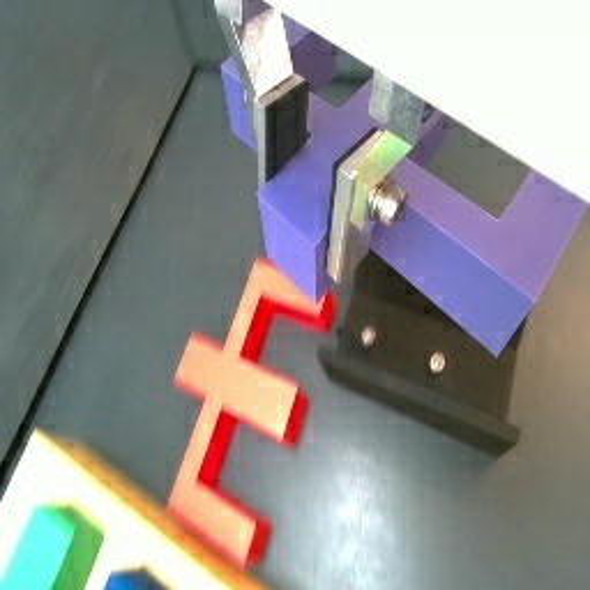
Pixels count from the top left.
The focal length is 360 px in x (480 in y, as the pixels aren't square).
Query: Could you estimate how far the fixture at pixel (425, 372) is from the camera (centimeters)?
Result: Estimated at 25.8 cm.
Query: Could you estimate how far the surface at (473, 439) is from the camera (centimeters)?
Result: Estimated at 22.3 cm.
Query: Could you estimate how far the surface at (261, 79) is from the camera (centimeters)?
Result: Estimated at 13.8 cm.
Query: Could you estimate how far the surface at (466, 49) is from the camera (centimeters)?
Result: Estimated at 6.1 cm.
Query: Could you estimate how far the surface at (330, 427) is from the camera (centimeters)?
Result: Estimated at 27.2 cm.
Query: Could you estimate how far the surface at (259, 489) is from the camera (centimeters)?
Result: Estimated at 27.3 cm.
